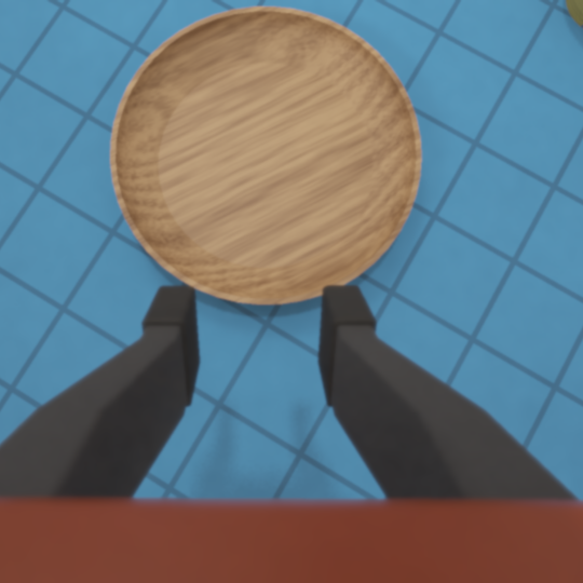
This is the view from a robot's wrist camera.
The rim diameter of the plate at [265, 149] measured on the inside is 0.172 meters.
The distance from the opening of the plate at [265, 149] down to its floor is 0.018 meters.
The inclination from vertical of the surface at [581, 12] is 15 deg.
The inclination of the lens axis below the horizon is 82 deg.
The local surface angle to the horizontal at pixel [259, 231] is 0 deg.
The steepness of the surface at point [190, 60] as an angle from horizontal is 36 deg.
